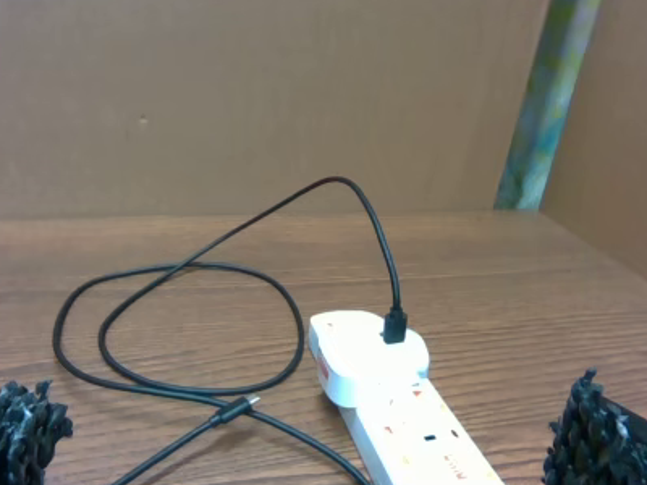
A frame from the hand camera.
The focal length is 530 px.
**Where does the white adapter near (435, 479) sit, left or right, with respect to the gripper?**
Right.

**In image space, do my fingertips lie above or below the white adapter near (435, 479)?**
Above.

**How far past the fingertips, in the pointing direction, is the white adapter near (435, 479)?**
About 126 mm.

